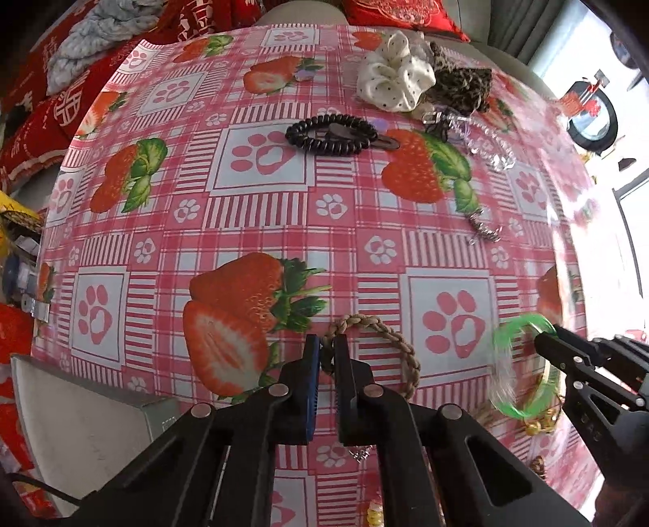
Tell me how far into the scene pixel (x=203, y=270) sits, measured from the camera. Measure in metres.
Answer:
The depth is 0.138 metres.
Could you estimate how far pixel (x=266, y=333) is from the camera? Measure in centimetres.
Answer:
It's roughly 13.3 centimetres from the lens.
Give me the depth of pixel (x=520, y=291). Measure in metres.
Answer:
Depth: 0.152 metres.
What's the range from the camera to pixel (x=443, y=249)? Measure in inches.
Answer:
I'd say 6.0 inches.
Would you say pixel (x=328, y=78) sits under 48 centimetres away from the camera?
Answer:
Yes.
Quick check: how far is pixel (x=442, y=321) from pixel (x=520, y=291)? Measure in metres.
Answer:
Close to 0.081 metres.
